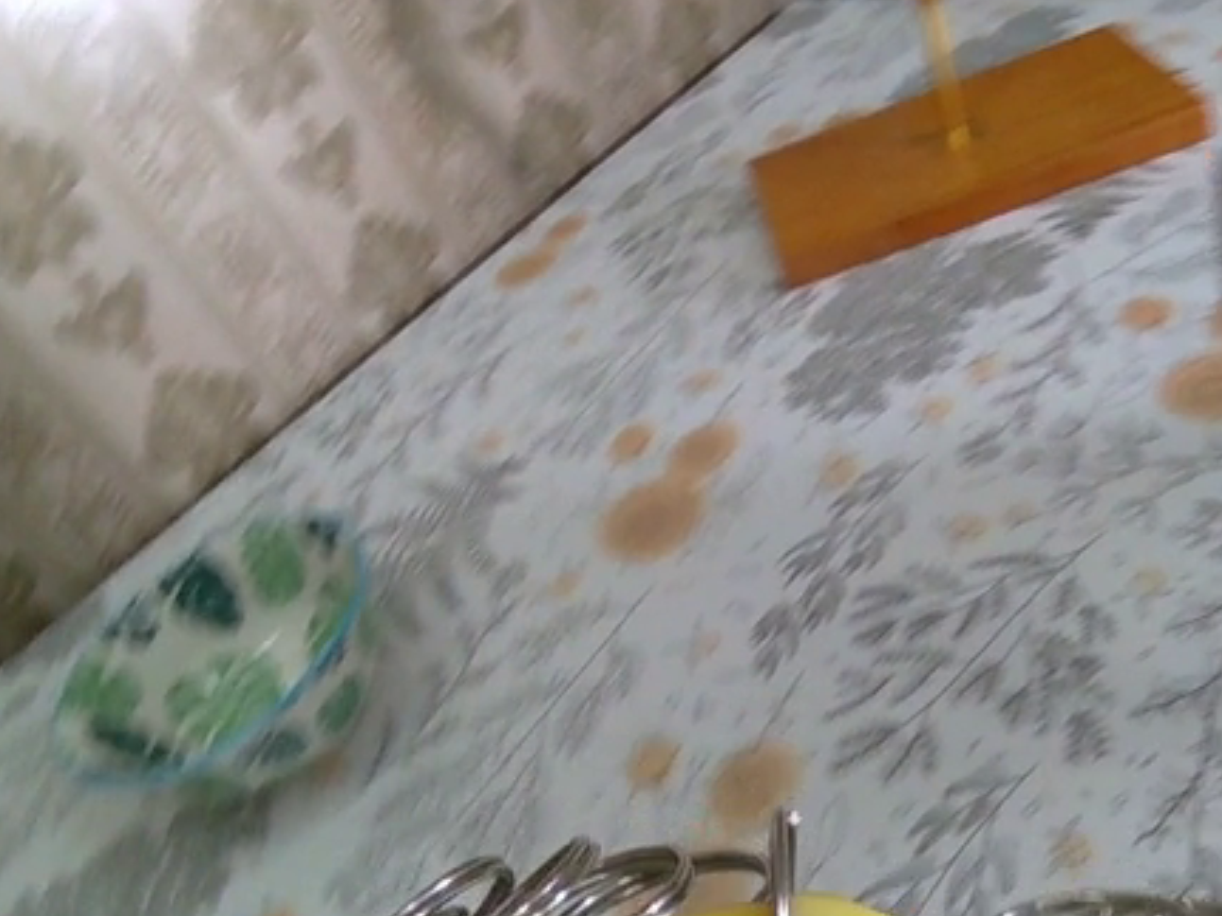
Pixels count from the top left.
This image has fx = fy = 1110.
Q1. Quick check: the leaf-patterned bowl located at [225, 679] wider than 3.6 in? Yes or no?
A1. yes

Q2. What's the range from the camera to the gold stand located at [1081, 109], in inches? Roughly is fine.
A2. about 21 in

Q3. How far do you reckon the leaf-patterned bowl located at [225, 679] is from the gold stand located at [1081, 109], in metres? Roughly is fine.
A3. about 0.46 m

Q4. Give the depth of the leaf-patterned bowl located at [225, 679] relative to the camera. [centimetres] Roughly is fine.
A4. about 44 cm

